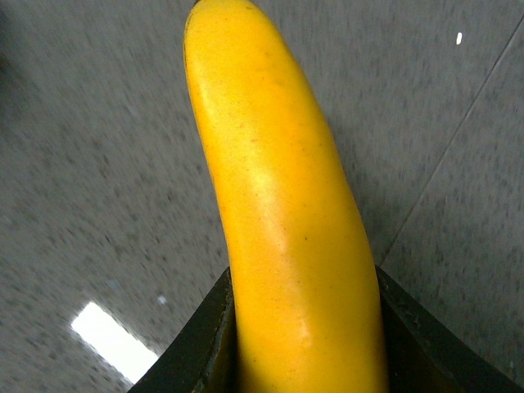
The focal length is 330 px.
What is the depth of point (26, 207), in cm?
16.8
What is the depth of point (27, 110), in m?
0.191
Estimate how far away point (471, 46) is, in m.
0.187
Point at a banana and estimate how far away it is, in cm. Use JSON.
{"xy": [278, 205], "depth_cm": 7.1}
